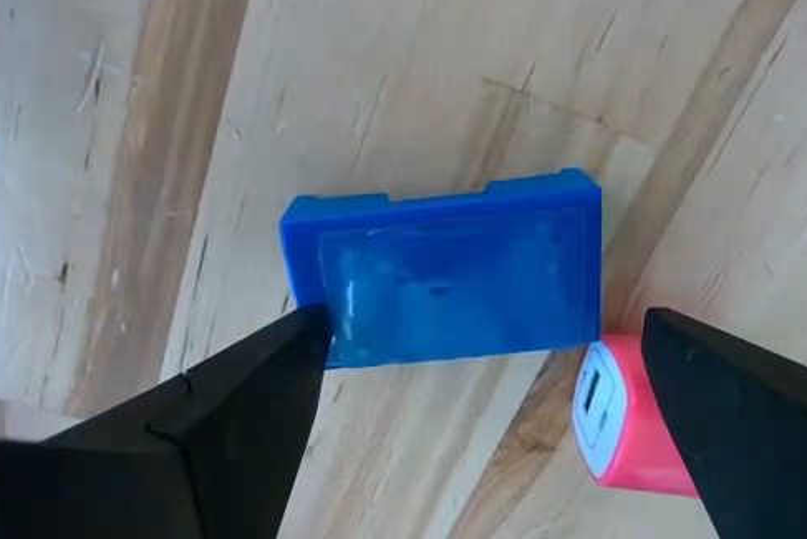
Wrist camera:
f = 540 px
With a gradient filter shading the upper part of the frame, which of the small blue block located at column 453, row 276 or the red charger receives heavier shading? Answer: The small blue block
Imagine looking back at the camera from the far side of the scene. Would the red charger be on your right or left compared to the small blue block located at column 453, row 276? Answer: Left
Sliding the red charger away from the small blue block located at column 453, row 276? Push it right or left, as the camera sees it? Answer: Right
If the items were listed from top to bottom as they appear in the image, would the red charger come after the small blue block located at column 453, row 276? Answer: Yes
